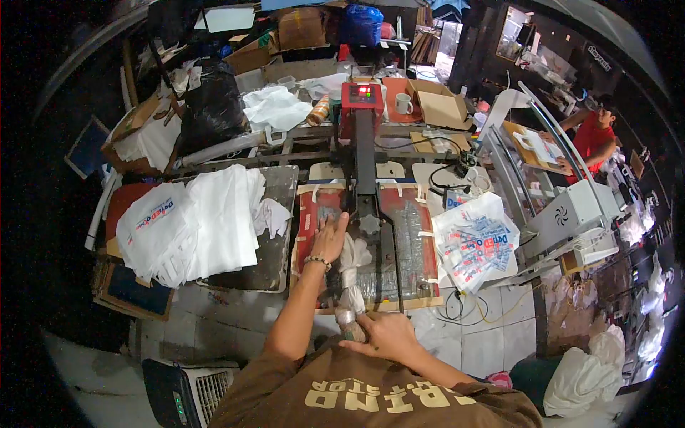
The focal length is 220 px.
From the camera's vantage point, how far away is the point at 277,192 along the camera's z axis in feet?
2.81

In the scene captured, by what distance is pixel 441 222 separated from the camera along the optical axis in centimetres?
77.6

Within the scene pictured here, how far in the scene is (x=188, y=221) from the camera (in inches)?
24.59

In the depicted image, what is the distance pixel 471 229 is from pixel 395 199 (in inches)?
14.34

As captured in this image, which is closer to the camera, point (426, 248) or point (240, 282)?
point (426, 248)

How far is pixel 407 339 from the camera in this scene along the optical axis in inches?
13.92

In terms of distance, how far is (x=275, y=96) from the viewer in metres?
1.10

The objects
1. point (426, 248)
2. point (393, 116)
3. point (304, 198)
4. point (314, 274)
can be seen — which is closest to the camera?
point (314, 274)

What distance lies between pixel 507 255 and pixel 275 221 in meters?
0.90

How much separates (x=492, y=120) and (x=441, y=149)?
1.736ft

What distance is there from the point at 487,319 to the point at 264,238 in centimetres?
152.0

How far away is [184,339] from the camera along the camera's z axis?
1.09 m

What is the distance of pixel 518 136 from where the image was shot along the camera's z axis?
3.474ft

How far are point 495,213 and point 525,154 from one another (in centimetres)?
61.4

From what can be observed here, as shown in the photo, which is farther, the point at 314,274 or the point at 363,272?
the point at 363,272

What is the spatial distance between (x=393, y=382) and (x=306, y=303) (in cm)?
23.1

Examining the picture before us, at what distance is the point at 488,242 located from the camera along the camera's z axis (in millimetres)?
721

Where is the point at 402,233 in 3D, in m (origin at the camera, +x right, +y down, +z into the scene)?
(0.132, 0.052, 0.595)

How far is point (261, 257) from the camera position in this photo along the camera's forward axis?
733 mm

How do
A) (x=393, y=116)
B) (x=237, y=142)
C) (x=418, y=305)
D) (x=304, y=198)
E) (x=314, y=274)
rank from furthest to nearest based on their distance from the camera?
1. (x=393, y=116)
2. (x=237, y=142)
3. (x=304, y=198)
4. (x=418, y=305)
5. (x=314, y=274)

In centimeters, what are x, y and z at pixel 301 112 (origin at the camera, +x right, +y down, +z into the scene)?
(-28.6, -54.4, 105.9)

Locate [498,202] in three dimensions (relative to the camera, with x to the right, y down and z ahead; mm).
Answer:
(625, -54, 804)

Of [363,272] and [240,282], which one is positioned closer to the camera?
[363,272]
